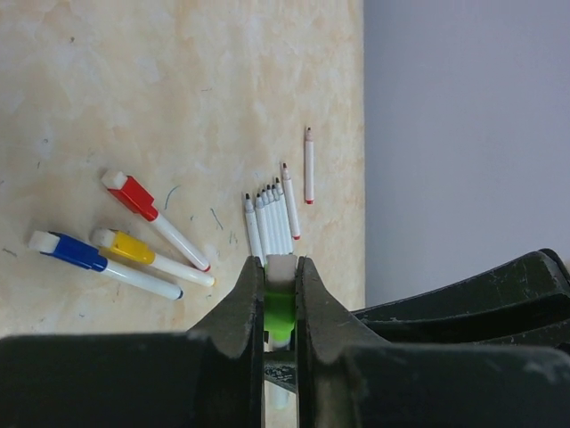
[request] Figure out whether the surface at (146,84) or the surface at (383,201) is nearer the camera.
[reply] surface at (146,84)
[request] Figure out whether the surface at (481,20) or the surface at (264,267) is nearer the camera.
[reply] surface at (264,267)
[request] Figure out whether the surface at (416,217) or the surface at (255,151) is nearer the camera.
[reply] surface at (255,151)
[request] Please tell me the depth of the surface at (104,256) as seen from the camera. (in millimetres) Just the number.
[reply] 222
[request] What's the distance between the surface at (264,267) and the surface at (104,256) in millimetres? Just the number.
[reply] 137
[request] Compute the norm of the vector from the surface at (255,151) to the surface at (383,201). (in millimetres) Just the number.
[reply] 407
